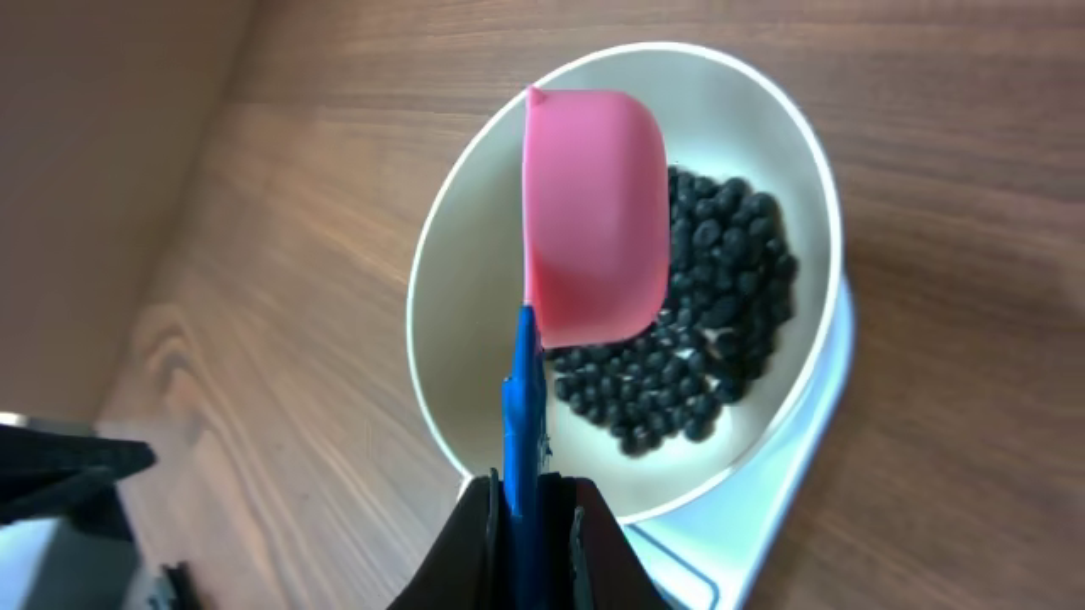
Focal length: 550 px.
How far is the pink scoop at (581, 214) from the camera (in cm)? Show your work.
Actual size ≈ 3.4 cm
Edge pixels: (525, 217), (667, 212)
Apparent size = √((667 − 525)² + (217 − 212)²) = 142 px
Depth = focal length × actual size ÷ apparent size = 550 × 3.4 ÷ 142 = 13.2 cm
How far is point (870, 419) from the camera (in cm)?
21.3
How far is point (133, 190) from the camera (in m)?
0.725
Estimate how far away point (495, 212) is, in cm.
25.4
